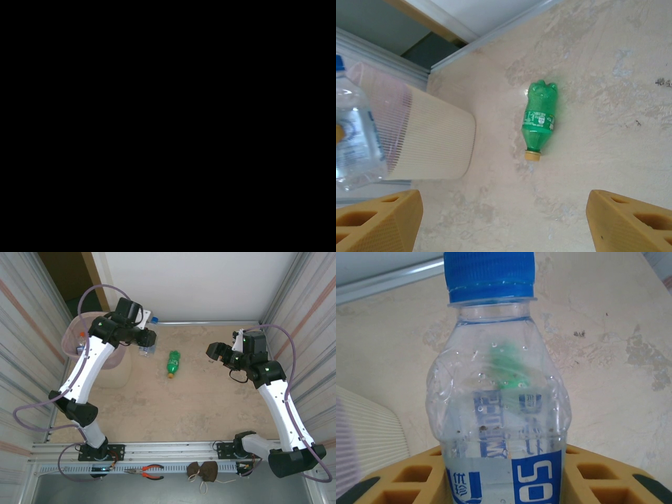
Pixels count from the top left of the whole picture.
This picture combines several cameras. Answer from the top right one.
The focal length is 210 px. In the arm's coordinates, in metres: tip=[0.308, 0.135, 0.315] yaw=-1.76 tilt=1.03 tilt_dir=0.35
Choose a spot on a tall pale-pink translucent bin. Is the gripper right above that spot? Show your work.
Tall pale-pink translucent bin: at (435, 136)
Where the gripper would land: (635, 201)
Gap right in the picture ~ -0.371 m
Gap up in the picture ~ 0.146 m
Picture right, in the arm's axes = (cos(yaw), sin(yaw)) = (cos(-1.76), sin(-1.76)) = (-0.188, -0.982)
Picture up, in the arm's axes = (-sin(yaw), cos(yaw)) = (0.982, -0.188)
Move = gap right * picture right + gap up * picture up = -0.371 * (-0.188, -0.982) + 0.146 * (0.982, -0.188) = (0.213, 0.337) m
Target = tip + move = (0.308, 0.135) + (0.213, 0.337) = (0.521, 0.472) m
Distance to move = sqrt(0.213**2 + 0.337**2) = 0.399 m
Lined up (within 0.02 m)? 0.399 >= 0.02, so no
